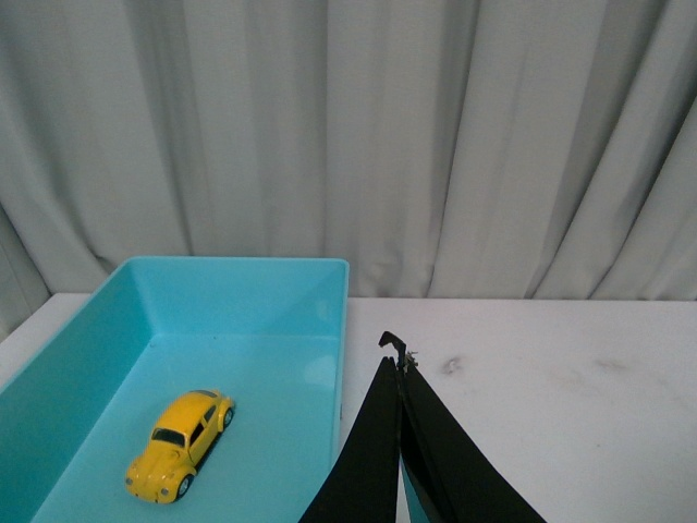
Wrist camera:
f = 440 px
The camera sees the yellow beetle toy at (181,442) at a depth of 340 millimeters.
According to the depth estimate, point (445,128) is 453 millimeters from the camera.
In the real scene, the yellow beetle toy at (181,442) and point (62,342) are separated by 132 millimeters, point to point.
